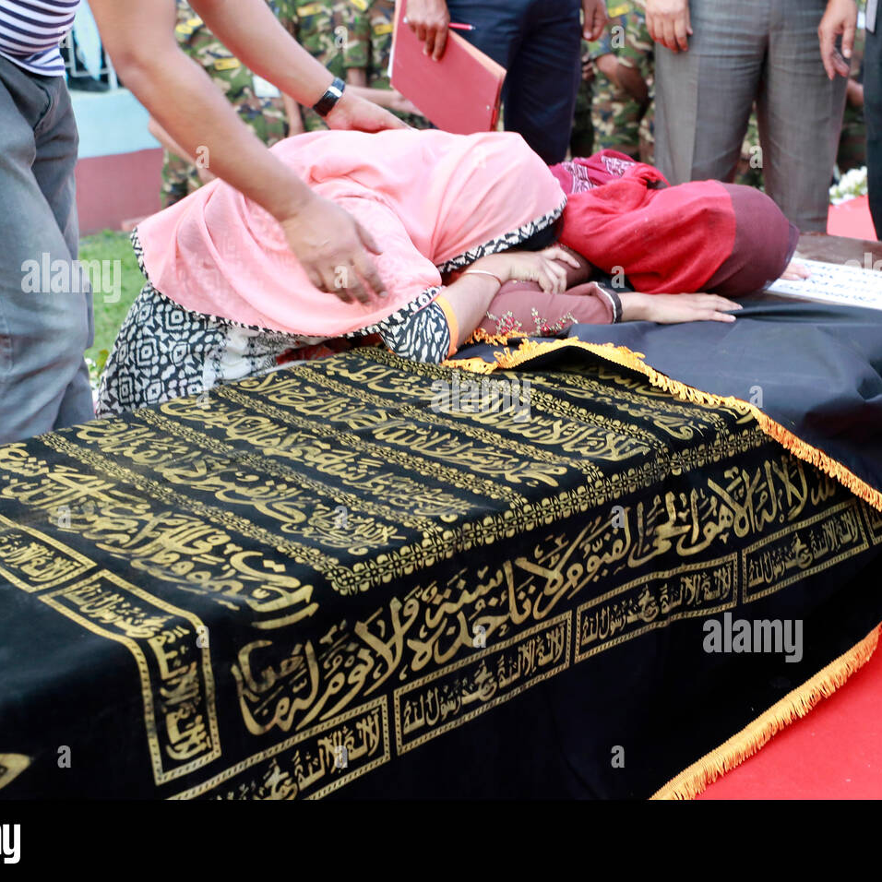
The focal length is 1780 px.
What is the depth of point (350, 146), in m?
2.542
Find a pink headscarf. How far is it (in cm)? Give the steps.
Position in the image: (380, 195)
Endpoints: (149, 278), (549, 172)
Size in pixels = √((549 - 149)² + (278 - 172)²) = 414 px
Actual size ≈ 58.0 cm
Distance from the camera = focal length × actual size / size in pixels = 1780 × 58.0 / 414 = 249.4 cm
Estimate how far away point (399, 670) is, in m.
1.909
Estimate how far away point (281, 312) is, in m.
2.451
